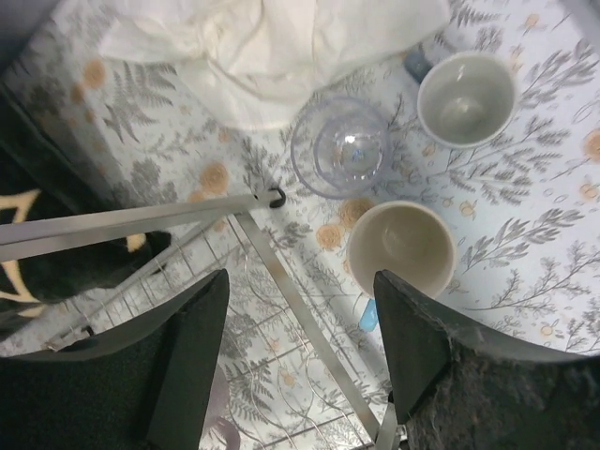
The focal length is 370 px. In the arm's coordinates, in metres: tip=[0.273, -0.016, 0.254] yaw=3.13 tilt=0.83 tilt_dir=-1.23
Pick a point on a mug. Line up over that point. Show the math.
Mug: at (467, 100)
Going straight down, the gripper lands at: (384, 227)
Gap right in the image ≈ 0.070 m
Gap up in the image ≈ 0.117 m
Image right, in the arm's axes = (cos(yaw), sin(yaw)) = (cos(3.13), sin(3.13)) = (-1.000, 0.012)
Image up, in the arm's axes = (-sin(yaw), cos(yaw)) = (-0.012, -1.000)
Move = gap right × image right + gap up × image up = 0.070 × (-1.000, 0.012) + 0.117 × (-0.012, -1.000) = (-0.071, -0.116) m
Goal = tip + move = (0.273, -0.016) + (-0.071, -0.116) = (0.202, -0.132) m
Length of the move = √((-0.071)² + (-0.116)²) = 0.136 m
Lined up before moving (within 0.02 m)? 0.136 ≥ 0.02, so no
